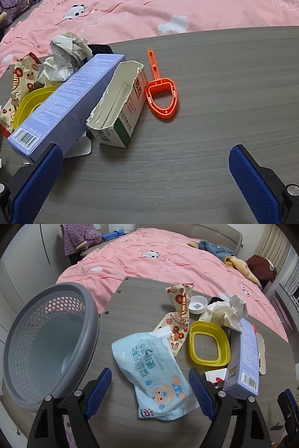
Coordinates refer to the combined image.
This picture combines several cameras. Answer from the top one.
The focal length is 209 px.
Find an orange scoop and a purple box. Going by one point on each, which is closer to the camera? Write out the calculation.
Orange scoop: pixel (161, 91), depth: about 22.3 cm
Purple box: pixel (71, 101), depth: about 18.2 cm
Comparison: 18.2 < 22.3
Answer: purple box
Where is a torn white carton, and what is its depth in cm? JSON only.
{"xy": [119, 106], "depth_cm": 17.9}
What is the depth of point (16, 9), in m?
1.22
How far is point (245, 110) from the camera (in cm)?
18.8
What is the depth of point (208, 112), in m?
0.20
